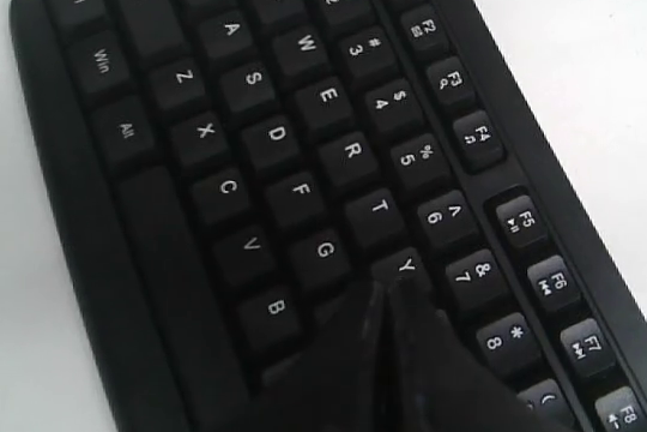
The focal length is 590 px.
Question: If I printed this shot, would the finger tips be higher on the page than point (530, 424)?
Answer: Yes.

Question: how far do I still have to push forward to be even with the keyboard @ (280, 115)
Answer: 7.4 centimetres.

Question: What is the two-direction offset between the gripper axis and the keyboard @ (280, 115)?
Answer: Left 3.0 centimetres, then up 3.2 centimetres.

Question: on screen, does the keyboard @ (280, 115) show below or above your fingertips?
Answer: Above.

